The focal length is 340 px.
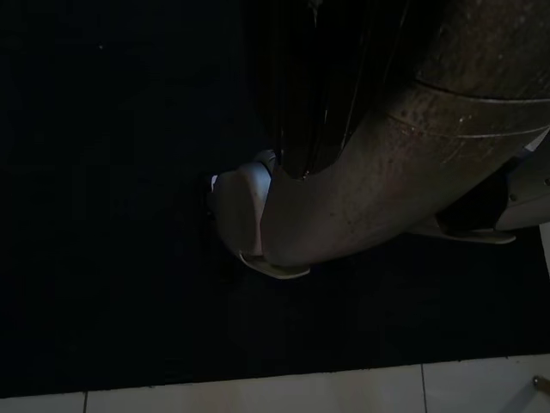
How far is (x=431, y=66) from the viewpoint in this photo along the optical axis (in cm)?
8.5

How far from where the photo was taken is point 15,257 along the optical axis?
522mm

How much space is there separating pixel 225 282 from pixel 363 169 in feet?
1.67

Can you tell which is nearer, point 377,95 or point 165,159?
point 377,95

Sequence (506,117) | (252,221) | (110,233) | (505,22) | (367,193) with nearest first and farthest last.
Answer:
1. (505,22)
2. (506,117)
3. (367,193)
4. (252,221)
5. (110,233)

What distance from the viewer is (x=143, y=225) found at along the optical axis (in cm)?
57.4

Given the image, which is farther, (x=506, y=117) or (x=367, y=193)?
(x=367, y=193)

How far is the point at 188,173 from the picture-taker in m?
0.61

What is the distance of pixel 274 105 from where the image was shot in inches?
2.84

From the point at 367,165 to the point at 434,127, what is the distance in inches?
1.02

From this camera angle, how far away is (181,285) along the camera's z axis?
1.888 feet

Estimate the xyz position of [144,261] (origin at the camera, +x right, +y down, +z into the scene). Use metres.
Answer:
(-0.215, 0.081, 0.566)

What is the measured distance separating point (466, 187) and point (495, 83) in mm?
42

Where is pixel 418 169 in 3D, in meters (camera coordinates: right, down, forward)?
(0.046, -0.013, 0.107)

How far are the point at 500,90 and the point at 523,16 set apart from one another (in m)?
0.02

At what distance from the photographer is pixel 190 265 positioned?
0.58 meters

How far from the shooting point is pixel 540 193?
0.769 feet

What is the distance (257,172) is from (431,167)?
0.18 metres

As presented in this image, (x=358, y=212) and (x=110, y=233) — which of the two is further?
(x=110, y=233)

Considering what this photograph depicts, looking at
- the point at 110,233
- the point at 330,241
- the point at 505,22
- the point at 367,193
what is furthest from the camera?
the point at 110,233

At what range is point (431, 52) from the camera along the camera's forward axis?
8.3 centimetres

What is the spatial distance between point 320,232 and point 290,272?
0.14 metres

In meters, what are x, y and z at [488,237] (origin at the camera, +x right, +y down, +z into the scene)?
(0.207, 0.025, 0.327)
